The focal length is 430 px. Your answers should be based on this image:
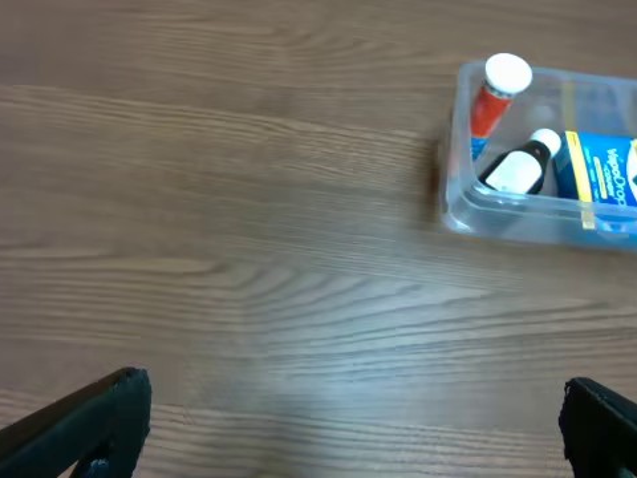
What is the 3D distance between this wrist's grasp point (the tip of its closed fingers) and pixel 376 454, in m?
0.282

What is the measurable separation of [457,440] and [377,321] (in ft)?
0.380

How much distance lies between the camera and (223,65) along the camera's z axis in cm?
47.3

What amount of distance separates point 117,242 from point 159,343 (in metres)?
0.100

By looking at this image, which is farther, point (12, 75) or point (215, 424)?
point (12, 75)

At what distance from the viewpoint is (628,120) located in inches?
15.70

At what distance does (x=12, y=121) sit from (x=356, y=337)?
1.272 feet

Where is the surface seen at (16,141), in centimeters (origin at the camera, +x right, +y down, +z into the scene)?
(-28.4, -9.2, 43.0)

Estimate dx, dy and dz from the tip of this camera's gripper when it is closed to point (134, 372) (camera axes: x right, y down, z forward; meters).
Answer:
(-0.046, -0.006, 0.000)

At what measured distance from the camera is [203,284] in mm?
385

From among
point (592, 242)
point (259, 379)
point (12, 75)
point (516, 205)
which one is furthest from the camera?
point (12, 75)

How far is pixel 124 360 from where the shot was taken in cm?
36.0

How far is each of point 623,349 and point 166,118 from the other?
0.493 metres

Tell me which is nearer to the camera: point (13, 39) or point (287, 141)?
point (287, 141)

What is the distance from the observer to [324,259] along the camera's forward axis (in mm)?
396

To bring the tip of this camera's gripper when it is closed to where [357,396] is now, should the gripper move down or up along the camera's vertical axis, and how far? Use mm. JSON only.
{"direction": "down", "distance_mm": 96}

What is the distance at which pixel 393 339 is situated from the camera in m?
0.372

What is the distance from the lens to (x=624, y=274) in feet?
1.313

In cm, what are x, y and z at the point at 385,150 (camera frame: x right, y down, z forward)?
(7.0, -9.1, 44.2)

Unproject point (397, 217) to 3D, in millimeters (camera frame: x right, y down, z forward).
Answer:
(77, -21, 415)

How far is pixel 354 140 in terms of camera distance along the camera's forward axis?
44.5 centimetres

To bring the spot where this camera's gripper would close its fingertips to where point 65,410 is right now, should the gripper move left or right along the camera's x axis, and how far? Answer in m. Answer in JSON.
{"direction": "left", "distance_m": 0.049}

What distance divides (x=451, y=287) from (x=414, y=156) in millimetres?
142

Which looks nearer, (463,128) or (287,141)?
(463,128)

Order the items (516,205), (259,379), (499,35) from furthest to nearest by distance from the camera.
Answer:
(499,35)
(259,379)
(516,205)

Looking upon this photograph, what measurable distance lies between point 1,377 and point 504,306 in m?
0.421

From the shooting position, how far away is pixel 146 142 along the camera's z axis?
1.425 feet
